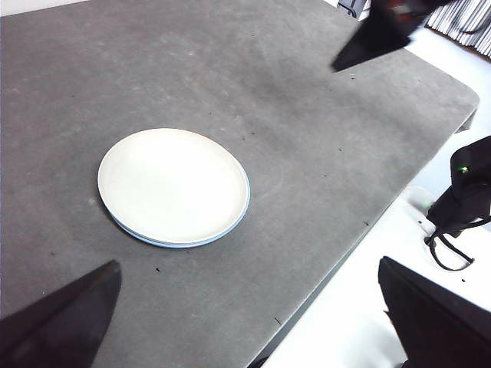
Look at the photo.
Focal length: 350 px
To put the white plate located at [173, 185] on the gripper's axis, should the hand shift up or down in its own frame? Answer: Down
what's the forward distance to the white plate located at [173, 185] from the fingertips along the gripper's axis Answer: 0.371m
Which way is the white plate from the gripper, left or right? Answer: Left
